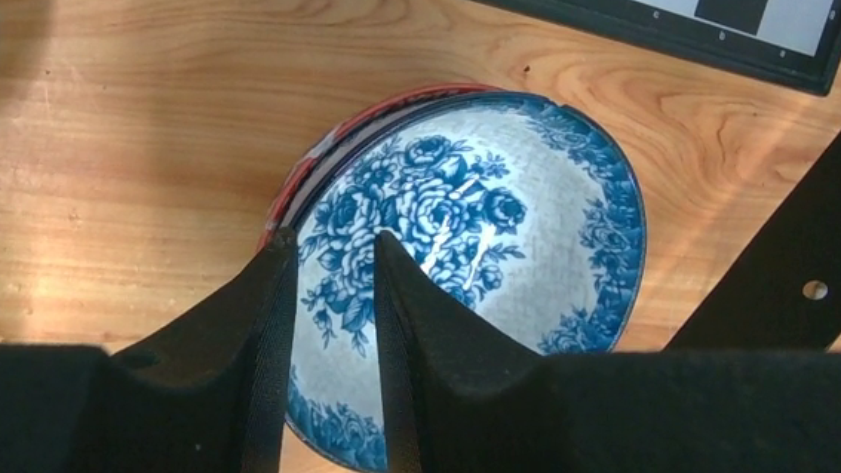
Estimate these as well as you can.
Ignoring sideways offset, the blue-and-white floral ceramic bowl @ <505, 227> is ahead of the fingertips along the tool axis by 1.7 inches.
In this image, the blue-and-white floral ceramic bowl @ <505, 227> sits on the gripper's right.
